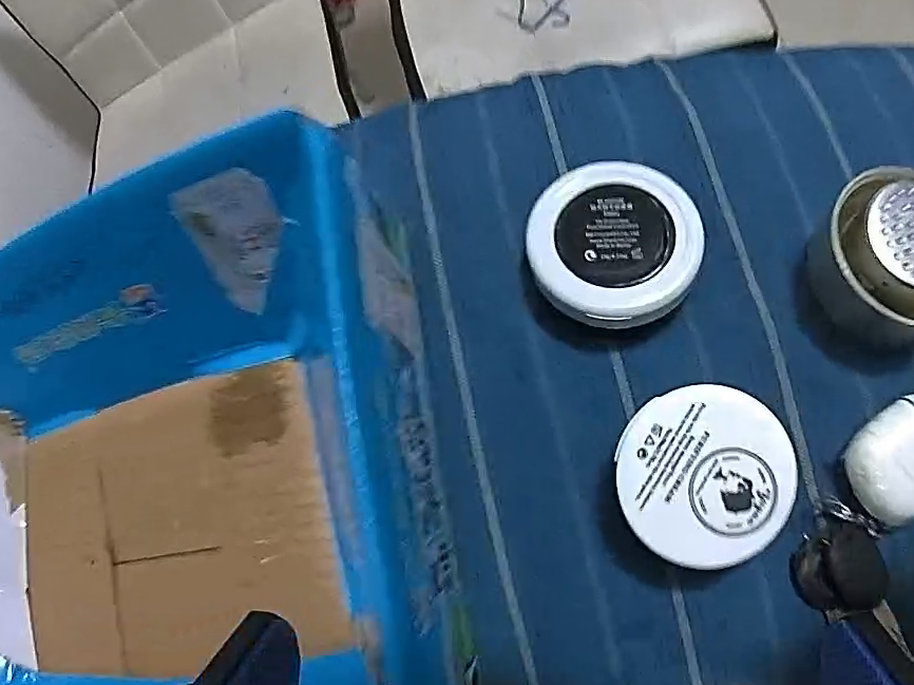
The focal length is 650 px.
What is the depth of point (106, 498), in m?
0.28
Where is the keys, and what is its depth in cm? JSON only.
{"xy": [843, 568], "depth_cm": 23.8}
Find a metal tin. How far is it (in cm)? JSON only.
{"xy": [897, 260], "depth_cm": 21.0}
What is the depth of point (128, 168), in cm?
68.9
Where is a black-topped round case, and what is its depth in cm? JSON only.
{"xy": [614, 257], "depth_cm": 24.7}
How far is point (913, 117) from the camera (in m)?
0.27
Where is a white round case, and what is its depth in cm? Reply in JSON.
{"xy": [706, 474], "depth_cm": 22.2}
